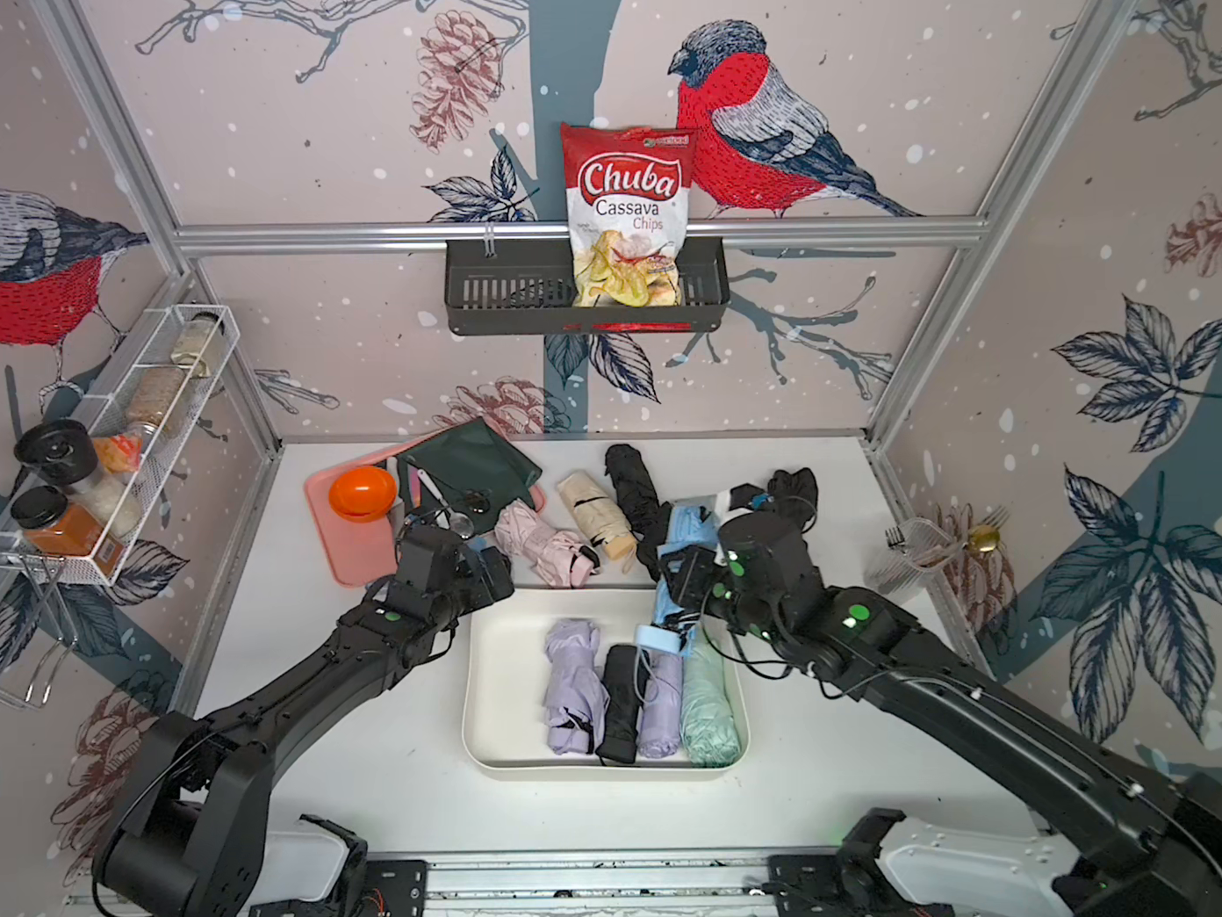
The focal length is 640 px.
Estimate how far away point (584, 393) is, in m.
1.224
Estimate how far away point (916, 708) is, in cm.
48.8
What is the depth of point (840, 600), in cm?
56.6
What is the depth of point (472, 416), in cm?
125.2
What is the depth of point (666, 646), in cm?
74.4
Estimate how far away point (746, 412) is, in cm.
125.4
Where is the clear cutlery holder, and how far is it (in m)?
(919, 555), 0.984 m
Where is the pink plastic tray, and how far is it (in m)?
(353, 550), 1.076 m
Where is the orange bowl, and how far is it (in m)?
(363, 494), 1.091 m
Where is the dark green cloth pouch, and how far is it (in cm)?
(472, 458), 119.6 cm
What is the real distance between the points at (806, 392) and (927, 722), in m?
0.854
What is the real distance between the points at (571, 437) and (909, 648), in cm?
84.2
